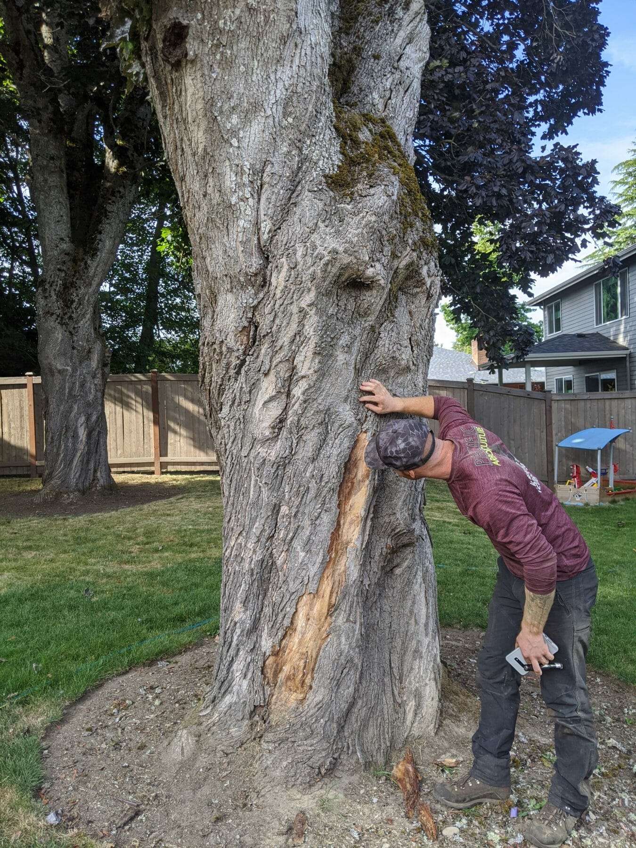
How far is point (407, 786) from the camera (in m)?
2.855
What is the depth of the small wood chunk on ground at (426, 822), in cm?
260.2
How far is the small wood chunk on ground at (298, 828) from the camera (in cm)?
255.6
